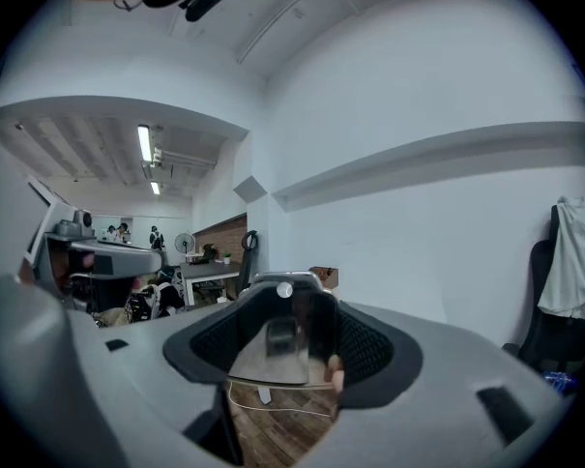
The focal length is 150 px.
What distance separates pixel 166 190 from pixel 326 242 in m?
5.847

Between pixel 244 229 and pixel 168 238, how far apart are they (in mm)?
4342

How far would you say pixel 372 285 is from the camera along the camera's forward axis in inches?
30.31

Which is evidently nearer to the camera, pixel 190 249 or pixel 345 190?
pixel 345 190

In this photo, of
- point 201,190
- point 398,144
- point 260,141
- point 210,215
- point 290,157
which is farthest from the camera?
point 201,190

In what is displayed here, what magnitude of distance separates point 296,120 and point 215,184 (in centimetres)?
227.5

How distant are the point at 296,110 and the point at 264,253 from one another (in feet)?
4.015

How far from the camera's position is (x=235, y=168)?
1.358 meters

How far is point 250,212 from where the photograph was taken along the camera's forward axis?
1.388 m

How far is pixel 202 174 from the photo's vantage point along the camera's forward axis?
141.16 inches

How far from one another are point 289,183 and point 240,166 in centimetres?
58.9

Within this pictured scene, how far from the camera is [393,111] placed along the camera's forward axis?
1.647 ft

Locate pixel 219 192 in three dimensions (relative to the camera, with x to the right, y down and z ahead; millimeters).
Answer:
(-1280, -726, 2360)

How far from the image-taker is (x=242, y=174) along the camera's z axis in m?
1.227

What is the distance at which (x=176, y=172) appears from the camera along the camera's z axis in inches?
123.98

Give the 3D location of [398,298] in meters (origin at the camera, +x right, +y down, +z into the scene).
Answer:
(0.575, 0.348, 0.658)

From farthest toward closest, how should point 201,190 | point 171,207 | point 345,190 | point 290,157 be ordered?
point 171,207, point 201,190, point 290,157, point 345,190

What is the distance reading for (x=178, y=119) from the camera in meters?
0.853

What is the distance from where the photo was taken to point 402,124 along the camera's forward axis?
0.485 meters

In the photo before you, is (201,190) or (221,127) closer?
(221,127)

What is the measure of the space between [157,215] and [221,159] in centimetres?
371.0

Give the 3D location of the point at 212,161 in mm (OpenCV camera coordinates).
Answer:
(-1771, -1597, 2780)

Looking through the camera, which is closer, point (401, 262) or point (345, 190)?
point (401, 262)
